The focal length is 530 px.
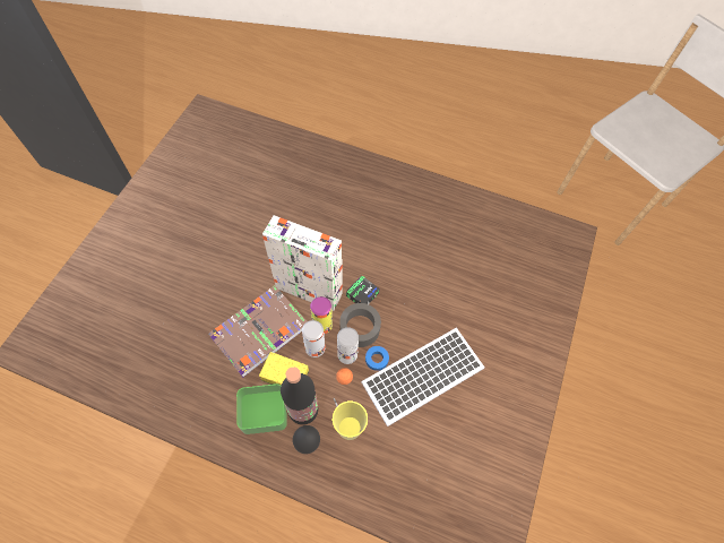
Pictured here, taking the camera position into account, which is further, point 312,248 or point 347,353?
point 347,353

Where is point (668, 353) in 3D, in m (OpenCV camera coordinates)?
(1.351, 0.362, 2.333)

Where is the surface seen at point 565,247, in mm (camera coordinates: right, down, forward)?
(611, -73, 1589)

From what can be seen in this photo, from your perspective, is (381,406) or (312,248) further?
(381,406)

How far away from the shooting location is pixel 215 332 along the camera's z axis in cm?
140.4

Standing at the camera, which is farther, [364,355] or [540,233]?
[540,233]

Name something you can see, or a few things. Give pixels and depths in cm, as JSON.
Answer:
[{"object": "bin", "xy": [260, 410], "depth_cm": 133.1}, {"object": "box", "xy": [362, 291], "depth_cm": 146.4}, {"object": "book", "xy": [258, 330], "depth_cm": 140.9}, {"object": "cup", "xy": [350, 420], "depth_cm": 132.5}]

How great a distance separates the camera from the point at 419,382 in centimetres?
136.2

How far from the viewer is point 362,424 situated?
128.3 cm

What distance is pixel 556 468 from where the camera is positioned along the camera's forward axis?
6.857 ft

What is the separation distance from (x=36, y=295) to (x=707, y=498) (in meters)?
2.929

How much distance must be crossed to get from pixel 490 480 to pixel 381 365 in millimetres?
378

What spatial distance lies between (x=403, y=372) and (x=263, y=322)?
15.62 inches

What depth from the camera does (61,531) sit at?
1937 mm

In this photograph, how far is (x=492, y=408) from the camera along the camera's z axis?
1353 mm

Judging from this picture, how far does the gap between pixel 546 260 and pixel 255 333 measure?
0.870m

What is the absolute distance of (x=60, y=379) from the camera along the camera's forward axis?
1.356m

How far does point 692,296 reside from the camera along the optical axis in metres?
2.470
